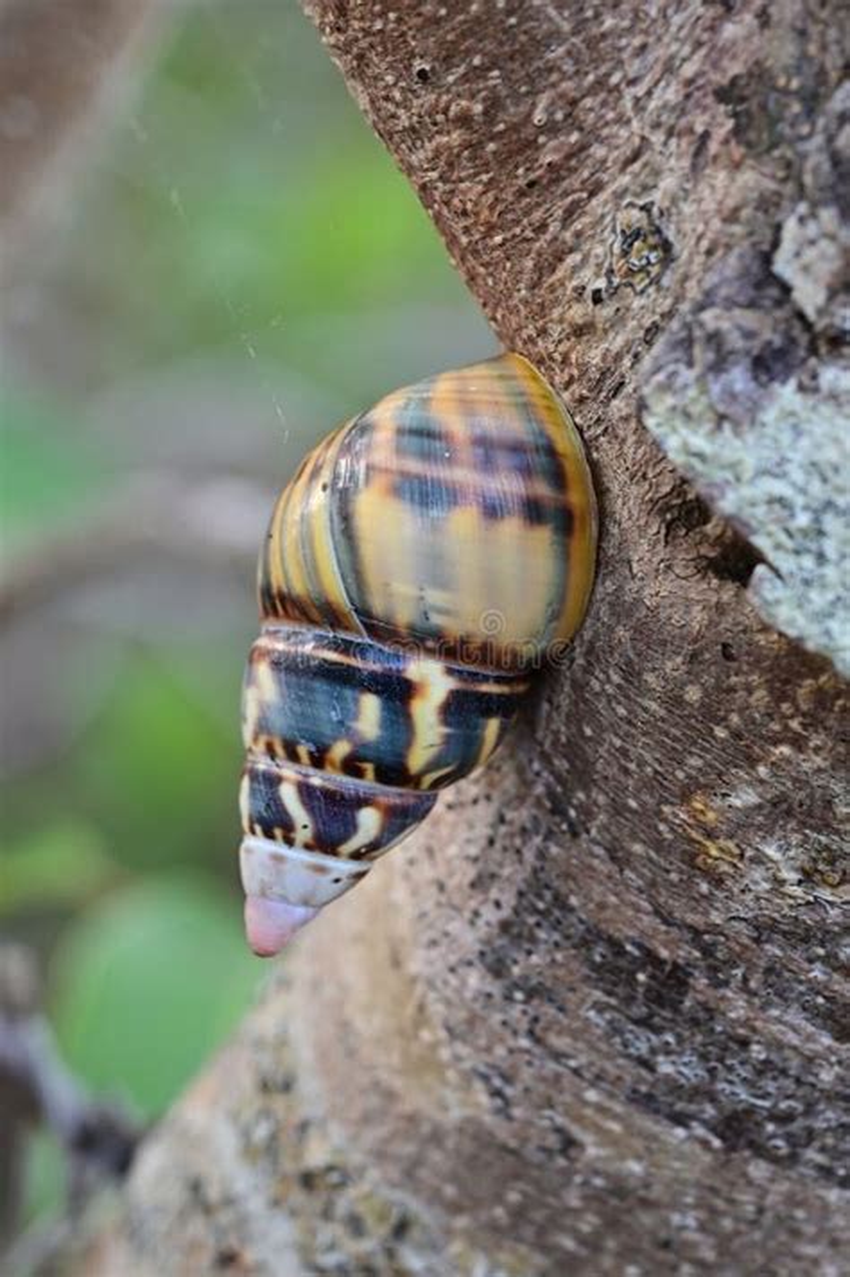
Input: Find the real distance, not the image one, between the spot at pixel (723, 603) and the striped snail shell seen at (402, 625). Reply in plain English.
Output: The distance is about 31 millimetres.
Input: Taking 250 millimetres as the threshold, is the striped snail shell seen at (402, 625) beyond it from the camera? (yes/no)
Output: No.
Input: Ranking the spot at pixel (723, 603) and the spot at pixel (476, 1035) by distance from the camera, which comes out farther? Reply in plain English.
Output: It's the spot at pixel (476, 1035).
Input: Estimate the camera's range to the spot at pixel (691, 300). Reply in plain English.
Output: Roughly 137 millimetres.
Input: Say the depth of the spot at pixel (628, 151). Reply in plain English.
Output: It's 141 millimetres away.
